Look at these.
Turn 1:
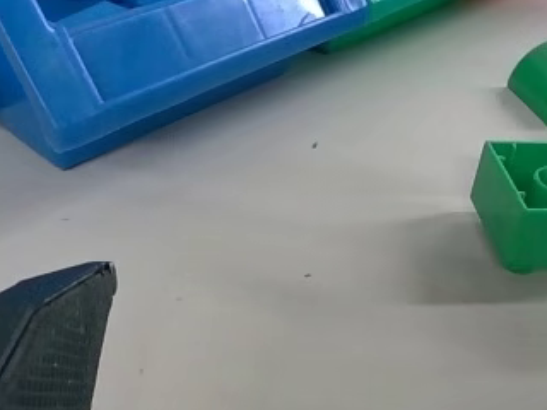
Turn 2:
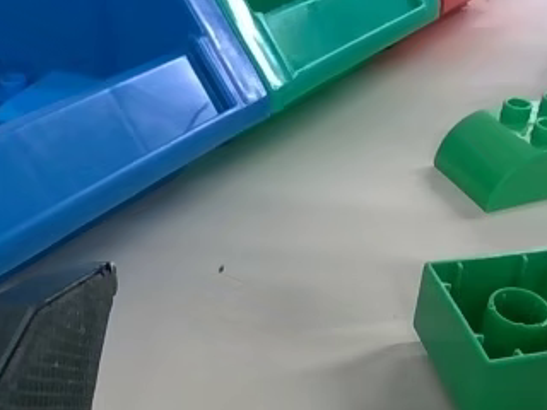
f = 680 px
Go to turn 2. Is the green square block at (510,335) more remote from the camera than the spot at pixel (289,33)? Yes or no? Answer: no
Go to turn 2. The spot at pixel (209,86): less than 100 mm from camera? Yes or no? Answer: no
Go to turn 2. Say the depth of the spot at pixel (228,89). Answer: about 187 mm
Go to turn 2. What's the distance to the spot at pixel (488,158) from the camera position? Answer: about 205 mm
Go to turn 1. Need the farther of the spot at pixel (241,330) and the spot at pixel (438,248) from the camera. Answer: the spot at pixel (438,248)
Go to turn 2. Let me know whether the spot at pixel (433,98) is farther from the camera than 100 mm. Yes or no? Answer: yes
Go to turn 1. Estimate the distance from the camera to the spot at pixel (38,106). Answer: about 162 mm
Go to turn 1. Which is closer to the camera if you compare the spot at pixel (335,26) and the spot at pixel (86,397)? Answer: the spot at pixel (86,397)
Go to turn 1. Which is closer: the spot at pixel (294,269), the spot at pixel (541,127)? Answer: the spot at pixel (294,269)
